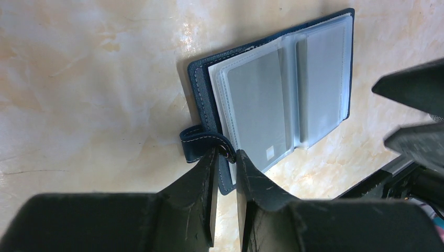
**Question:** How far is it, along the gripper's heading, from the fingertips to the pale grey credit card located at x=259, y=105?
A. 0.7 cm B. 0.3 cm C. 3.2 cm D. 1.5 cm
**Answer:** C. 3.2 cm

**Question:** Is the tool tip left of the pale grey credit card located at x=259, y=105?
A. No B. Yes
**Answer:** B. Yes

